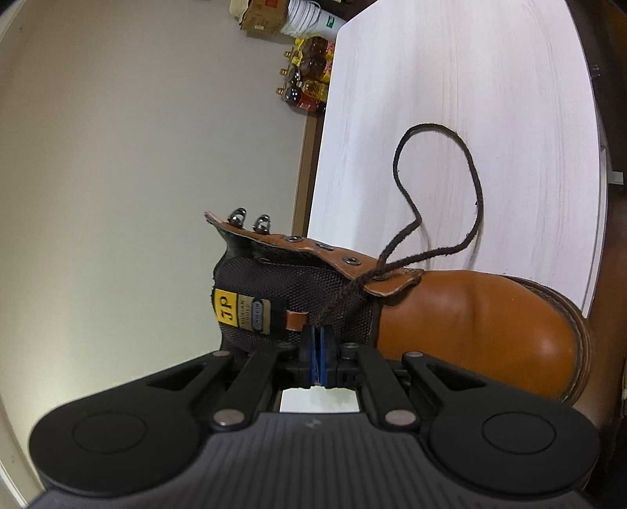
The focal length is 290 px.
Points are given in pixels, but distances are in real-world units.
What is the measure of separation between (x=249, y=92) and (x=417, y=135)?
1.748 metres

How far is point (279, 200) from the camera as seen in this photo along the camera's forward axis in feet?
5.893

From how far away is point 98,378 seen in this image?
135.9 centimetres

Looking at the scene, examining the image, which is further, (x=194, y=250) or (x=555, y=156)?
(x=194, y=250)

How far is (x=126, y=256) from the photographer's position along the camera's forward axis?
4.575 ft

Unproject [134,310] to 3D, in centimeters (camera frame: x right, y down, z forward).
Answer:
(-106.2, 24.8, 145.3)

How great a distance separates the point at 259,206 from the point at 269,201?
7.6 centimetres

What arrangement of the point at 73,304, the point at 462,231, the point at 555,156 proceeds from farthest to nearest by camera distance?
1. the point at 73,304
2. the point at 462,231
3. the point at 555,156

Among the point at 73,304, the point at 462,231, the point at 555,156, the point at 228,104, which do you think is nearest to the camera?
the point at 555,156

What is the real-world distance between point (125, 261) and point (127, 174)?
490 mm

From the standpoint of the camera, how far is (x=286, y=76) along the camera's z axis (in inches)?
64.45

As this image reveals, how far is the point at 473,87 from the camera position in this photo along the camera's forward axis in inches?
6.80

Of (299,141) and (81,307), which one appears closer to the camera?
(81,307)

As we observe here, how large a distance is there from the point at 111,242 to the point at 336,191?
1531mm

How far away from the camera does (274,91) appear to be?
64.83 inches

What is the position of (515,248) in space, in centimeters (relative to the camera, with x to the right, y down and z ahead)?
(13.0, -1.3, 15.8)

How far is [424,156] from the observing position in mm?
227

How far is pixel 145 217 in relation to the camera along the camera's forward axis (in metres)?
1.420

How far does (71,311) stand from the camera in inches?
49.19

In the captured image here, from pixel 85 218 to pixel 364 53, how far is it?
5.410 ft

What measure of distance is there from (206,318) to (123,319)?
0.528m

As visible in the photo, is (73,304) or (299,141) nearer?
(73,304)

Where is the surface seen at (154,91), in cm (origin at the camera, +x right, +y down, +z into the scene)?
(-96.0, -104.7, 129.8)
